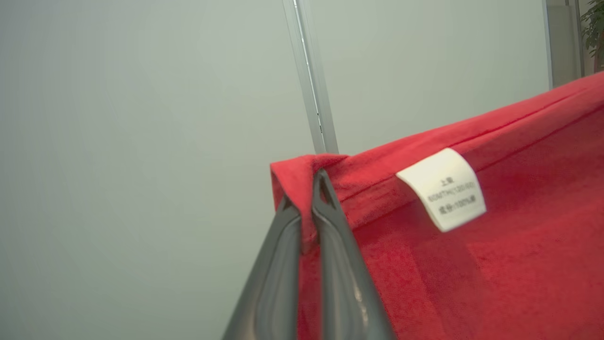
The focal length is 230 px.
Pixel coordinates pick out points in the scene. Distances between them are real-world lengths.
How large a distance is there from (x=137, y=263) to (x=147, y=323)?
0.555 ft

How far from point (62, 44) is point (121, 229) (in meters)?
0.38

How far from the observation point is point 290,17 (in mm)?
515

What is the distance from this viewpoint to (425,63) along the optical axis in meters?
0.61

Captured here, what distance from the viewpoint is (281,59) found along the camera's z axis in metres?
0.53

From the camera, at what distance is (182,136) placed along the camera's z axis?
1.644ft

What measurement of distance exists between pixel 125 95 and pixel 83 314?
20.11 inches

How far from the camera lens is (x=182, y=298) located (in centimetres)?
57.6

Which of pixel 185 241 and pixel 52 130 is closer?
pixel 52 130

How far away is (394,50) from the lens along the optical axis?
0.58 meters

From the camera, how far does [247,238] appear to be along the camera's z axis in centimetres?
61.0

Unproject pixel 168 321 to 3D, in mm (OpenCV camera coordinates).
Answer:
(-340, 405, 572)

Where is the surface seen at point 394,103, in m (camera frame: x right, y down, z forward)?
(0.244, -0.156, 0.608)

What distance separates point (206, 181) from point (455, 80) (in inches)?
27.99

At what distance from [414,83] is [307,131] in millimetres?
313

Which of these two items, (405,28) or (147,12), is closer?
(147,12)

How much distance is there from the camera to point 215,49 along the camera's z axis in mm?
485

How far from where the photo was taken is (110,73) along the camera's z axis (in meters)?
0.43

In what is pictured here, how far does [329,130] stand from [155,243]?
19.45 inches

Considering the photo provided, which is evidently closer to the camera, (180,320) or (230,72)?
(230,72)

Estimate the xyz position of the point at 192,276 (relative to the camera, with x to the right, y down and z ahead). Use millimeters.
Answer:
(-277, 287, 576)
